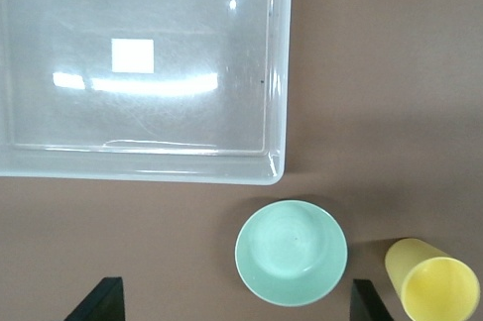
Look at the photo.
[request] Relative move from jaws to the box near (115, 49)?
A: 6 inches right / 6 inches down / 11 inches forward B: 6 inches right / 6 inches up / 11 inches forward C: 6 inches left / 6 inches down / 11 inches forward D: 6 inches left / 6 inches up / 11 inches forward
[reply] D
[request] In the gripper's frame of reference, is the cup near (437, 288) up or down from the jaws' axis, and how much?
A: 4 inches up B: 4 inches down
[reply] B
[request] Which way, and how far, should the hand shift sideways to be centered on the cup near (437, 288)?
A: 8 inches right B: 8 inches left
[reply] A
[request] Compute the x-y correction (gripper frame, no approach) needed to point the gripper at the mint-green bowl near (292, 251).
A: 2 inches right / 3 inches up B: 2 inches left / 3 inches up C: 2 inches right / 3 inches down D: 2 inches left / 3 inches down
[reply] C
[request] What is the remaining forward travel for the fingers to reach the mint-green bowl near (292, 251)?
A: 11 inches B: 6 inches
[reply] A
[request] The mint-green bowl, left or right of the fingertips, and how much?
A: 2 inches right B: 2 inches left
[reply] A
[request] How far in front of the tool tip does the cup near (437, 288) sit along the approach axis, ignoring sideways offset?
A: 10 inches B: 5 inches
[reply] A
